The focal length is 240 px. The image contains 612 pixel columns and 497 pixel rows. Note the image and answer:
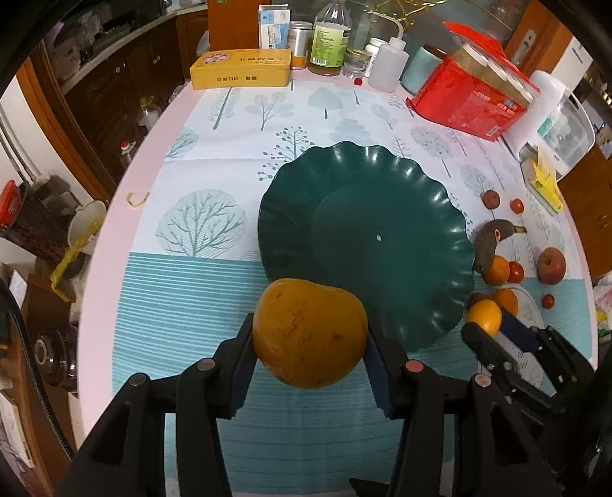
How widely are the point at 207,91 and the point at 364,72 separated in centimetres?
32.3

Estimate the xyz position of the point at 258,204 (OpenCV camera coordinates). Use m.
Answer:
(-0.050, -0.047, 0.250)

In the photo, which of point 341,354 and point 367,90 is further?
point 367,90

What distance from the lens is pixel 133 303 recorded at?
188 millimetres

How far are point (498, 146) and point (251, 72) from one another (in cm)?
59.6

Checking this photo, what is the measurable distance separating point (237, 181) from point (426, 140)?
32.3 centimetres

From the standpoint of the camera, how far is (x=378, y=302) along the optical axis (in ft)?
0.715

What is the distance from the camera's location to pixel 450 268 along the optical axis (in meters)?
0.236

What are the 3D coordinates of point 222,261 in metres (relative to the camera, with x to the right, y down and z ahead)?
(-0.079, 0.012, 0.219)

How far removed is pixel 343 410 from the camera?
0.175m

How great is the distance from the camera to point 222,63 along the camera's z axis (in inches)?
12.40

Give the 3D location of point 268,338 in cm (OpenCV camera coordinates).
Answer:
(-1.5, 3.5, 8.8)

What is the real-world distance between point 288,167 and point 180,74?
1864 mm

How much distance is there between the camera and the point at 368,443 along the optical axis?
0.162 metres

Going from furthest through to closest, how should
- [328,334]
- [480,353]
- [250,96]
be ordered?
[250,96] → [480,353] → [328,334]

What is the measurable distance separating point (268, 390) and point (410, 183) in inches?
11.05

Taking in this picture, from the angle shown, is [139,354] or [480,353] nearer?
[480,353]

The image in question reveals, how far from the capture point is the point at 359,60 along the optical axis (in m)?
0.379

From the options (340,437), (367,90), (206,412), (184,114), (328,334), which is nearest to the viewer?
(206,412)

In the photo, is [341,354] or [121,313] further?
[121,313]

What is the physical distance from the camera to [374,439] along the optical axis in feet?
0.539

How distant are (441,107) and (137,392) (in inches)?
21.12

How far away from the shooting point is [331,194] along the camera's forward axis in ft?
0.853
